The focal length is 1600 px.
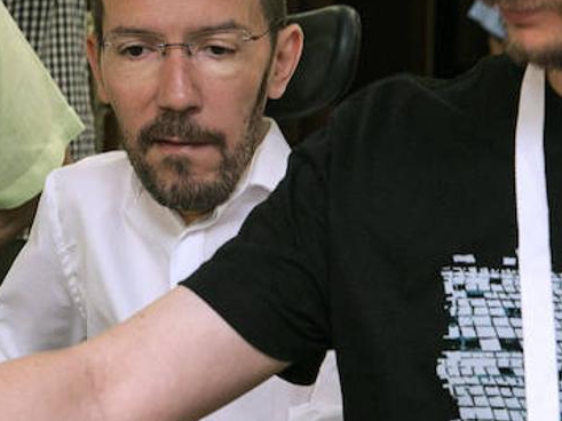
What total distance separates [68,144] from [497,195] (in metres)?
1.32

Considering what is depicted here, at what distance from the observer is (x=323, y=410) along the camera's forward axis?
2006mm

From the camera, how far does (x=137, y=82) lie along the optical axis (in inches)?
86.5

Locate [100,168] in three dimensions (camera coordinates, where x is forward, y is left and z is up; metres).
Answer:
(2.29, 0.26, 0.06)

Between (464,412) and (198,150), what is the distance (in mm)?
832

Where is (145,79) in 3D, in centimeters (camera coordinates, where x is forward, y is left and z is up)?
(219, 18, 18)

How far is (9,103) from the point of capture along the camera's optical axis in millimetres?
2468

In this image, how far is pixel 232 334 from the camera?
1504mm

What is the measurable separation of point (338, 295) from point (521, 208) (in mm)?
192

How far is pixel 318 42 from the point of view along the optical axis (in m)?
2.29

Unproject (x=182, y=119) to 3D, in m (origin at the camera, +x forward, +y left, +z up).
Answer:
(2.16, 0.13, 0.12)

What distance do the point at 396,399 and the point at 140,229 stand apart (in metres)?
0.83

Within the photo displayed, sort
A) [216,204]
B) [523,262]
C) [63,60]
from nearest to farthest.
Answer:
[523,262]
[216,204]
[63,60]

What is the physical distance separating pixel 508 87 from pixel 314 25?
81cm

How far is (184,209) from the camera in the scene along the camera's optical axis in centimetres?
218

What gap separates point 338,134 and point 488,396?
31 centimetres

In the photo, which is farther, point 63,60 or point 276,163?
point 63,60

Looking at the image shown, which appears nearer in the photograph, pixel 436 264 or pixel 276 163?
pixel 436 264

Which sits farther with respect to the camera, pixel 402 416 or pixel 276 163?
pixel 276 163

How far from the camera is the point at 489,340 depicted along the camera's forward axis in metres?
1.41

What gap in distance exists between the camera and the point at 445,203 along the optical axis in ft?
4.83

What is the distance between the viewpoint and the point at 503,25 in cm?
144

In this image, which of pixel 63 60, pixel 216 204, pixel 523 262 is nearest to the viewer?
pixel 523 262
